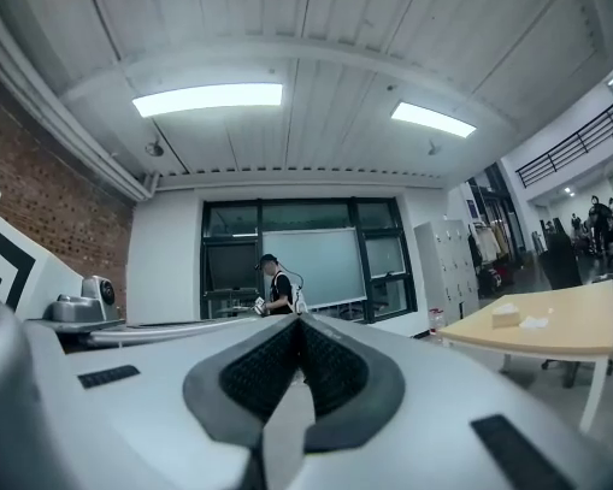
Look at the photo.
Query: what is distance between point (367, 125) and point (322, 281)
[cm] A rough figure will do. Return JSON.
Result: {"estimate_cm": 229}
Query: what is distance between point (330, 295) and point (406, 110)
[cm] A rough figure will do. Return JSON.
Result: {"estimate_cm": 260}
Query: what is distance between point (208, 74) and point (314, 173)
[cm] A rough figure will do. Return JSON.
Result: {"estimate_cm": 200}
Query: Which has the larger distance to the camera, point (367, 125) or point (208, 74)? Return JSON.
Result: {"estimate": "point (367, 125)"}
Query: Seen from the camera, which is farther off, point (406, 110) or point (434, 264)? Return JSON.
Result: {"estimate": "point (434, 264)"}
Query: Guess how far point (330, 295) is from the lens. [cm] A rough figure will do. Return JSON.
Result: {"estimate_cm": 288}
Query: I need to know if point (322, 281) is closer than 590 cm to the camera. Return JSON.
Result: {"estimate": true}
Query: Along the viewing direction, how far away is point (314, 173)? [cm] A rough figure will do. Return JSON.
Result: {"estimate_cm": 276}
